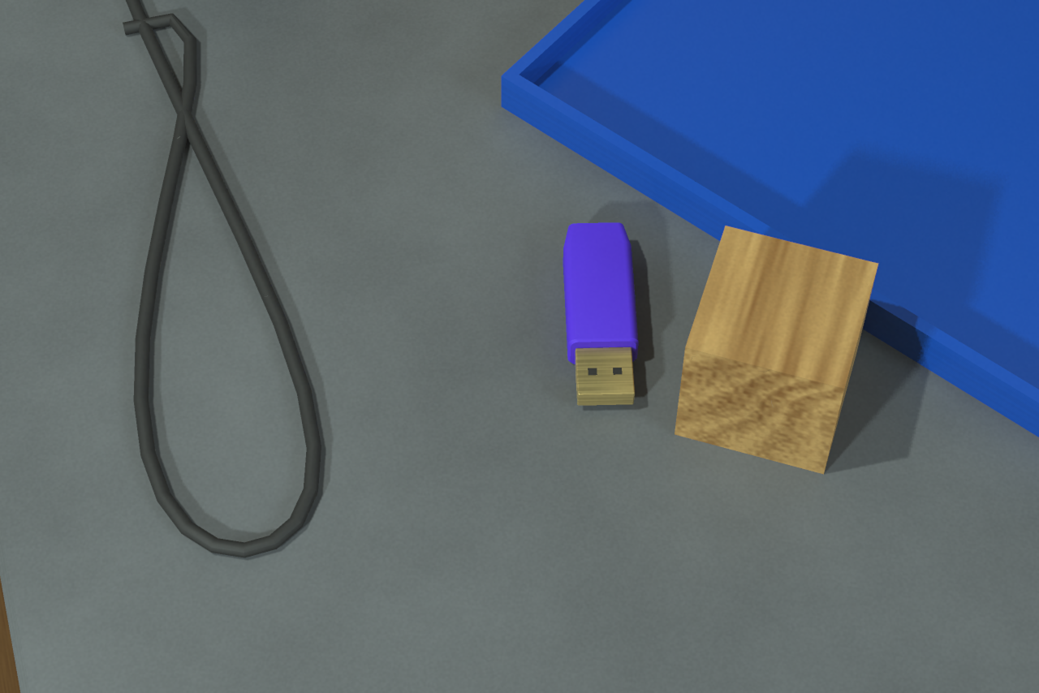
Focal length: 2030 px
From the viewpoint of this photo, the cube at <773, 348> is 40.1 cm away.
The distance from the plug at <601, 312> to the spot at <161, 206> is 10.4 cm.
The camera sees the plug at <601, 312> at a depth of 43.4 cm.
